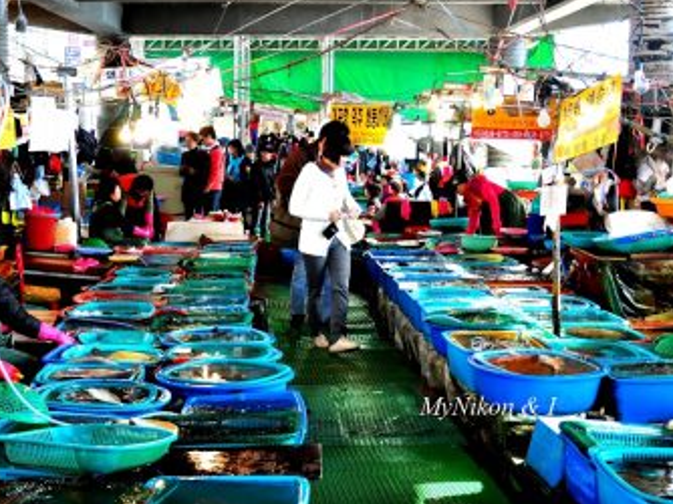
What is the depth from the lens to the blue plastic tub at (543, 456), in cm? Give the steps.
Opposite edges: (552, 416), (549, 486)
Physical span across the line of sight ≈ 34.5 cm
Span in the image = √((552 − 549)² + (486 − 416)²) = 70 px
Focal length ≈ 980 px
Depth = focal length × physical span / span in the image = 980 × 34.5 / 70 = 483.0 cm
